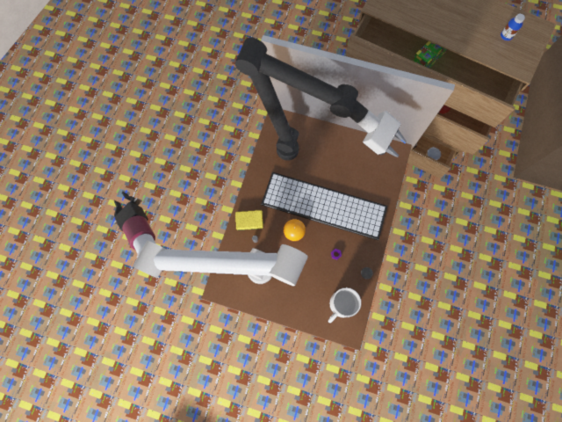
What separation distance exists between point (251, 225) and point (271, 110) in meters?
0.415

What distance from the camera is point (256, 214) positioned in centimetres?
144.6

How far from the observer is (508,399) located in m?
2.007

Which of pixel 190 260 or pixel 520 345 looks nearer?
pixel 190 260

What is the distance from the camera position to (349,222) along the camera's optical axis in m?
1.444

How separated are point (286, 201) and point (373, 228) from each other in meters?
0.319

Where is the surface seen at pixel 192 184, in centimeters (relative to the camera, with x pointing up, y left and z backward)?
(15.2, 50.2, -233.0)

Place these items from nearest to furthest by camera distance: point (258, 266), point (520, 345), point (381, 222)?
point (258, 266)
point (381, 222)
point (520, 345)

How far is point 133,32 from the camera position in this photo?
2605 millimetres

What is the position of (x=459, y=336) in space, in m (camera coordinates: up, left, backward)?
(-0.638, -0.911, -2.089)

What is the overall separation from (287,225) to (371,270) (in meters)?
0.322

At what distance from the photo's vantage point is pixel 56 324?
214.0 cm

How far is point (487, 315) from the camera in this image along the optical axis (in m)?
2.113

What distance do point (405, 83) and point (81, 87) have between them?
2.089 metres

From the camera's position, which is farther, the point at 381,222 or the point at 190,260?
the point at 381,222

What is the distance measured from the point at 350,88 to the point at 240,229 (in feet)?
2.030

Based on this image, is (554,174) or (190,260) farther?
(554,174)

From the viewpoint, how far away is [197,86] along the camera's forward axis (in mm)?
2495

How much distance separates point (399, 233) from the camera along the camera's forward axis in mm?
2234

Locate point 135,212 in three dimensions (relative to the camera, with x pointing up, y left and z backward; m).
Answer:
(-0.004, 0.396, -1.117)

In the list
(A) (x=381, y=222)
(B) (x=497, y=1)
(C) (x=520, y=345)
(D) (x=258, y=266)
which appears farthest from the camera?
(C) (x=520, y=345)

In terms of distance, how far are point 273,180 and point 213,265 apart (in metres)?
0.579

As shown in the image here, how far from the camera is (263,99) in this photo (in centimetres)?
118.3
